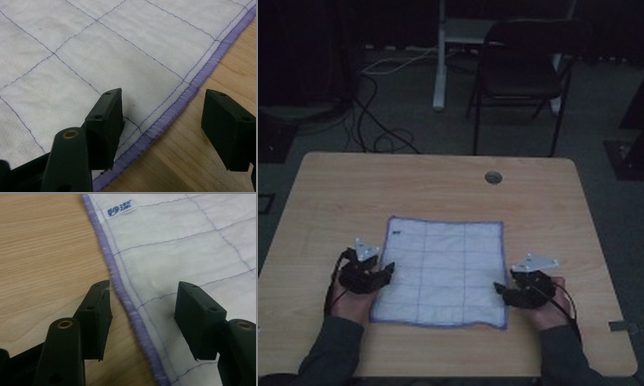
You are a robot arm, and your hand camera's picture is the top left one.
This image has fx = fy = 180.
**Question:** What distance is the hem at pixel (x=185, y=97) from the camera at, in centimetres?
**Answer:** 12cm.

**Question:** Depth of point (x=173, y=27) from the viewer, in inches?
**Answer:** 6in.

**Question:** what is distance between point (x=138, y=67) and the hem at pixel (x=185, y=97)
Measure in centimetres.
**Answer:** 4cm.

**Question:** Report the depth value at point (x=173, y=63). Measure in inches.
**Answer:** 5in.

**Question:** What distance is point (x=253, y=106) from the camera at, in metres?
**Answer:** 0.11m.

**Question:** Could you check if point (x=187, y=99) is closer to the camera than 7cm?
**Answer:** No.

